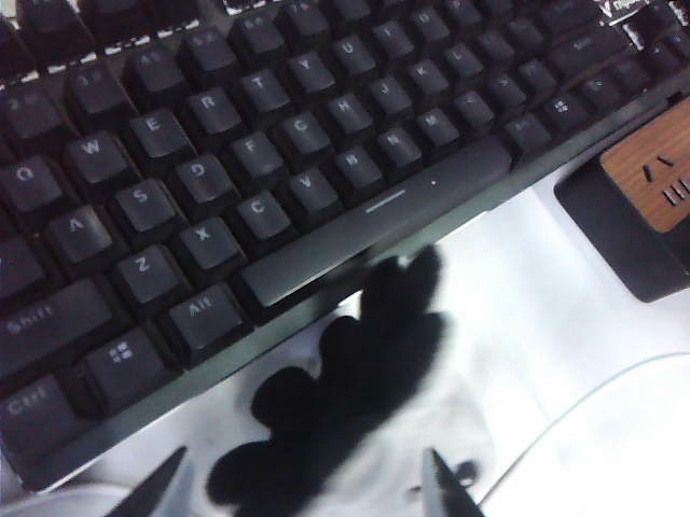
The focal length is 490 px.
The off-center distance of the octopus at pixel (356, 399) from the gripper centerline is 0.9 cm to the right.
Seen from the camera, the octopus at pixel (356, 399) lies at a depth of 18.0 cm.
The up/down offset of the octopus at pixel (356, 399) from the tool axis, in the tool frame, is 5.3 cm down.
